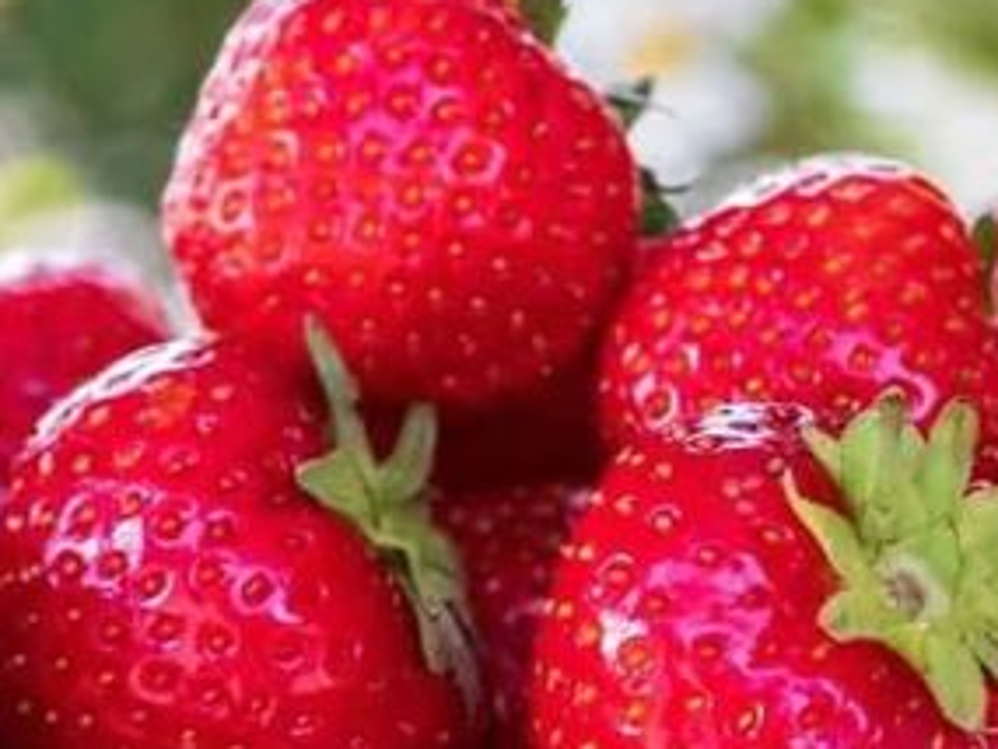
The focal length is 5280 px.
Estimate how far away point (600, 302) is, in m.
0.369
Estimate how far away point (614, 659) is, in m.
0.332
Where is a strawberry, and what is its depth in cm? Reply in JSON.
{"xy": [810, 666], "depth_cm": 32.7}
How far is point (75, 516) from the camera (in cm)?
35.5
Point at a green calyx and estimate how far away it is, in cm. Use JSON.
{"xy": [393, 512], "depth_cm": 35.4}
